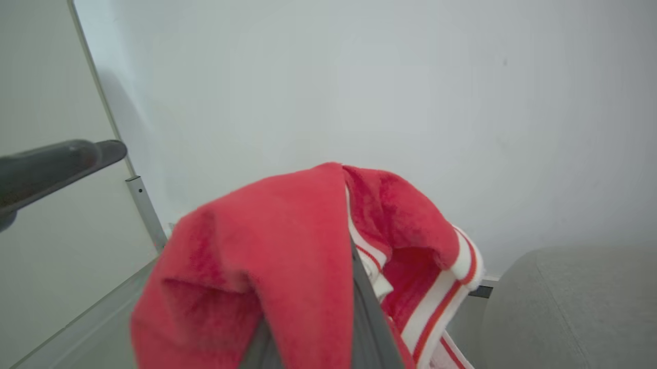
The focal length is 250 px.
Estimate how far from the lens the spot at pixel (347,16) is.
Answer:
around 522 mm
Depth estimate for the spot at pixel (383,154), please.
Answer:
around 628 mm
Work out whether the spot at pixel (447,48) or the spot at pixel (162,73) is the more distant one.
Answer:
the spot at pixel (162,73)
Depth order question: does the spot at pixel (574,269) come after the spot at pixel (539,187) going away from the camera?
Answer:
no
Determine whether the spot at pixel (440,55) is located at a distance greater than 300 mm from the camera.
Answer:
yes
